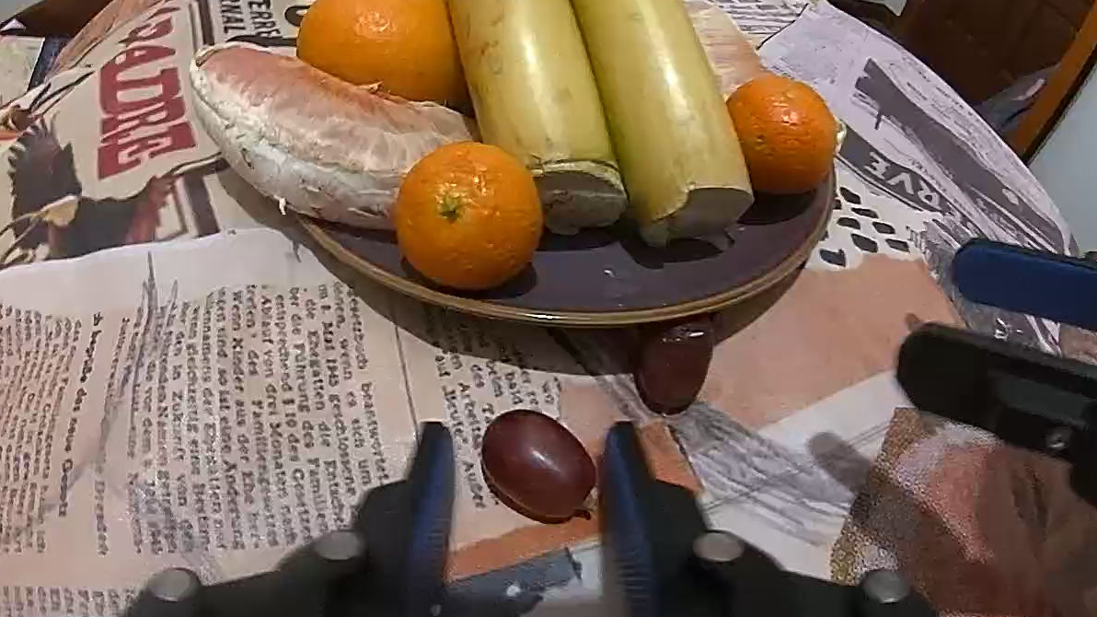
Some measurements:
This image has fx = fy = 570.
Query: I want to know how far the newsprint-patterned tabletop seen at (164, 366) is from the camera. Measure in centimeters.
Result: Close to 12.0 cm.
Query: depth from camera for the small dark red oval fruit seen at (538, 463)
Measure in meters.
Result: The camera is 0.114 m from the small dark red oval fruit seen at (538, 463).
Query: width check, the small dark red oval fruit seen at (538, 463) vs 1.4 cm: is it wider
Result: yes
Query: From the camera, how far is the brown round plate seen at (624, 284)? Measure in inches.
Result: Roughly 5.7 in.
